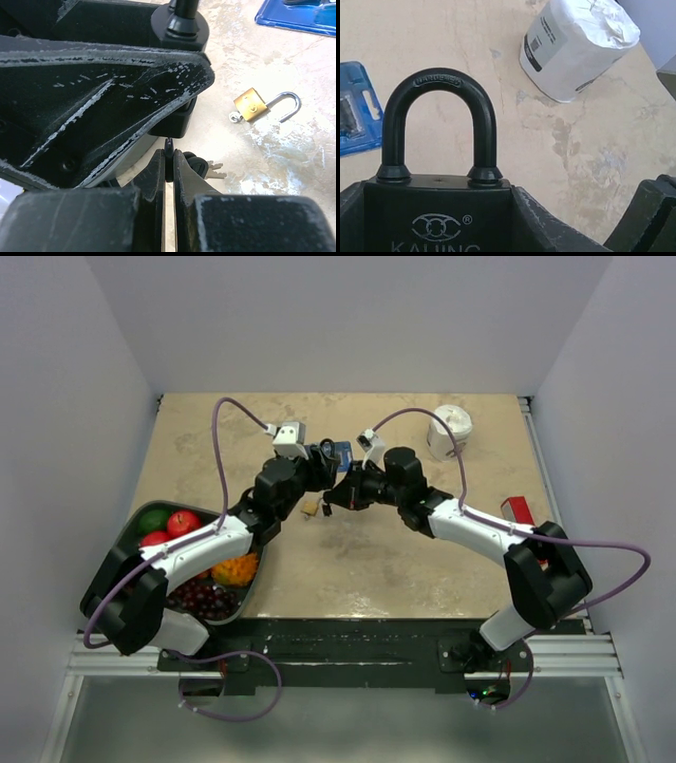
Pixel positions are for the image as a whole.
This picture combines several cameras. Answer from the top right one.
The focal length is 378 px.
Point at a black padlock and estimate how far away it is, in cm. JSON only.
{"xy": [434, 250], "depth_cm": 12.5}
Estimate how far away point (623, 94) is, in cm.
58.7
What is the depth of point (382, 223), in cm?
12.8
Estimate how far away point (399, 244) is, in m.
0.13
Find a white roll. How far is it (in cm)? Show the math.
Pixel: (577, 38)
Edge pixels: (528, 76), (615, 1)
Apparent size = √((615 − 528)² + (76 − 1)²) = 115 px
Physical size ≈ 14.1 cm
Distance from the camera = focal length × physical size ÷ apparent size = 378 × 14.1 ÷ 115 = 46.3 cm
